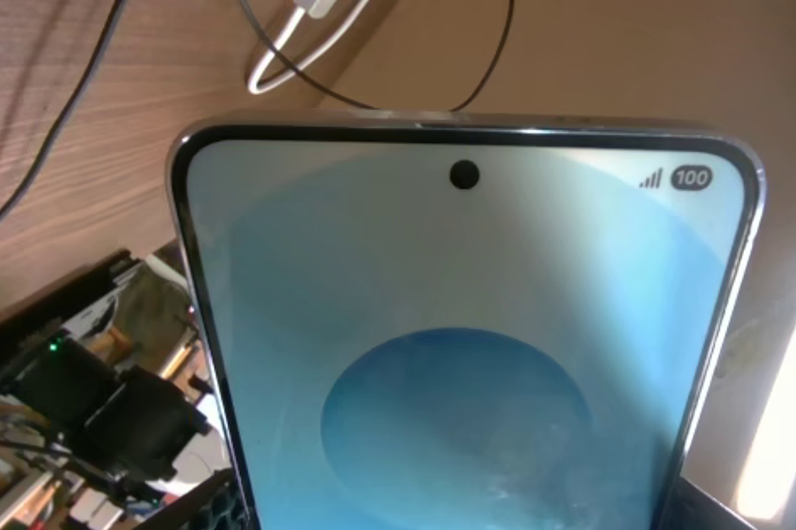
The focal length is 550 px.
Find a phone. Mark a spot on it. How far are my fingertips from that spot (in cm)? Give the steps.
Where the fingertips would meet: at (450, 499), depth ≈ 9.5 cm
Phone: at (464, 270), depth ≈ 6.9 cm
Ahead = object depth − fingertip depth = 6.9 − 9.5 = -2.6 cm
Right of the fingertips ≈ 0.2 cm
Down from the fingertips ≈ -3.8 cm
Total distance = √(ahead² + right² + down²) = √((-2.6)² + 0.2² + (-3.8)²) = 4.6 cm
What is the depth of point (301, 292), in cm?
7.1
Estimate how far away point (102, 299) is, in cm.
51.6
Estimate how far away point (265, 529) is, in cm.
8.9
